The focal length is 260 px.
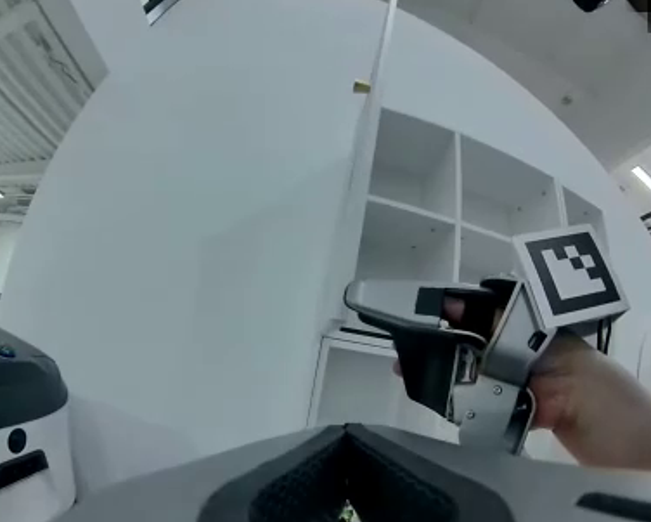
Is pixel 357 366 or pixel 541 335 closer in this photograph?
pixel 541 335

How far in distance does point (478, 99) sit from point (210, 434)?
5.774ft

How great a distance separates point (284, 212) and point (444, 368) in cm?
70.5

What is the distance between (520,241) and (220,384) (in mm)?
742

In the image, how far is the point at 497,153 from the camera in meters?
0.712

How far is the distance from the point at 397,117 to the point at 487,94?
88.7 cm

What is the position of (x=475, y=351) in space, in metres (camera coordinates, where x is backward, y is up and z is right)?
(-0.162, -0.063, 0.106)

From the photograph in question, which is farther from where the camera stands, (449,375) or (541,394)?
(449,375)

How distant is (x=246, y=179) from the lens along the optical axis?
841 millimetres

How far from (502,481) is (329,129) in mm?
1037

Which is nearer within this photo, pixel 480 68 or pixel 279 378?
pixel 279 378

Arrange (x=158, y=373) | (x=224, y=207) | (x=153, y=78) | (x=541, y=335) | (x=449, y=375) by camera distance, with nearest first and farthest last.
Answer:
(x=541, y=335), (x=449, y=375), (x=158, y=373), (x=224, y=207), (x=153, y=78)

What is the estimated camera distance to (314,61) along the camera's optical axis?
1.069 metres

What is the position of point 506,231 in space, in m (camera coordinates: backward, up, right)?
(-0.888, 0.128, 0.697)

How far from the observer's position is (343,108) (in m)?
0.968

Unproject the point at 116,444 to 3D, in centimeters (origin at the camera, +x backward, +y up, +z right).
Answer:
(-55.9, -53.5, -64.4)

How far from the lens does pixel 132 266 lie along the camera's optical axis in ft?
2.411

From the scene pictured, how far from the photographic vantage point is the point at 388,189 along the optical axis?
2.909ft

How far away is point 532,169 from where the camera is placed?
70.9 centimetres

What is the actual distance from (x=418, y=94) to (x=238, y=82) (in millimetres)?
783

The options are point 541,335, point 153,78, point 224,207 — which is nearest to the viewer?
point 541,335

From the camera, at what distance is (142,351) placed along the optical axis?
657 mm

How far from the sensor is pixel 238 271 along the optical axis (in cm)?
74.6
